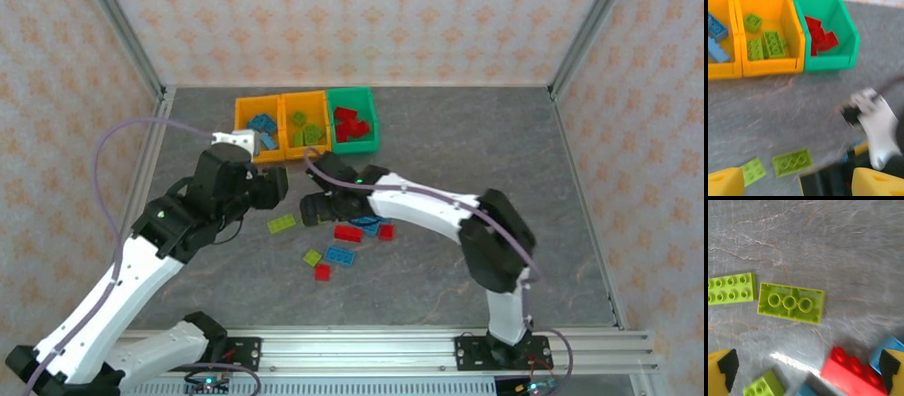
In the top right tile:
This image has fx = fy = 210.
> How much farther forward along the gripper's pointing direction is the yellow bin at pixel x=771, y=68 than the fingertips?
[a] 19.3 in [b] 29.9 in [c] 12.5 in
c
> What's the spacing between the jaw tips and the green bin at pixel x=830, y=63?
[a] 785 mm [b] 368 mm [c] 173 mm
b
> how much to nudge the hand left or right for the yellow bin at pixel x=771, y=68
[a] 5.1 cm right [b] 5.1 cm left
b
